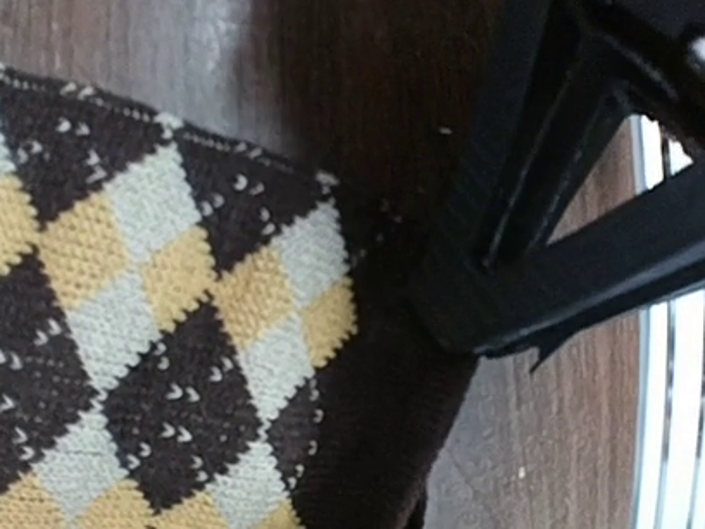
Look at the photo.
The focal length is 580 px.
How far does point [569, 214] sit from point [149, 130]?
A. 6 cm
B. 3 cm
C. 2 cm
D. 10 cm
D
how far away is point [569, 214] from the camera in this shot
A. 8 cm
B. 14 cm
B
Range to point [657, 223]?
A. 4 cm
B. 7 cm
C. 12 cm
B
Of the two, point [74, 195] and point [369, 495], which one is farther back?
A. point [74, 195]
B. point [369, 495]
B
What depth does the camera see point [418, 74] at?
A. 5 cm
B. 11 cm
B
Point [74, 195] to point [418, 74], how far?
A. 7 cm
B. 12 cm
A
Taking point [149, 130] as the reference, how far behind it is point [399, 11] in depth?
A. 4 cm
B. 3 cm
B
